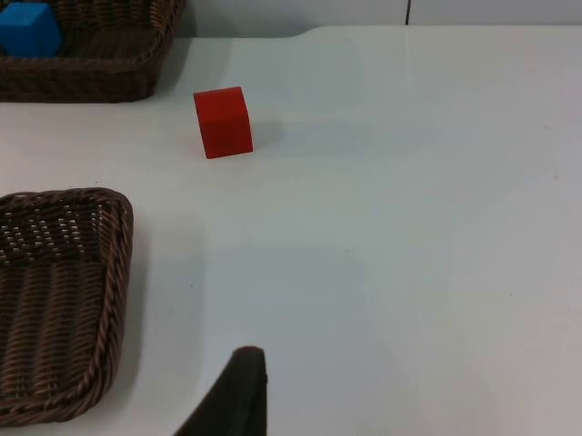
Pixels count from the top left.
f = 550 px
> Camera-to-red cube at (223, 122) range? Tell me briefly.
Around 21.0 in.
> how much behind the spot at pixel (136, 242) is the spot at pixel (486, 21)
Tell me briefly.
by 8.6 in
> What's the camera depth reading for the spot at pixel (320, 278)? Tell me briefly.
I'd estimate 18.3 in.
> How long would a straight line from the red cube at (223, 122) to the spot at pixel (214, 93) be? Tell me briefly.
Around 1.5 in, point to point.
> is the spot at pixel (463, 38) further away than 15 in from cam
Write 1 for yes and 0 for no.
1
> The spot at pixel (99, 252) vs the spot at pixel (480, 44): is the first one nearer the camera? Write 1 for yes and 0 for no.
1
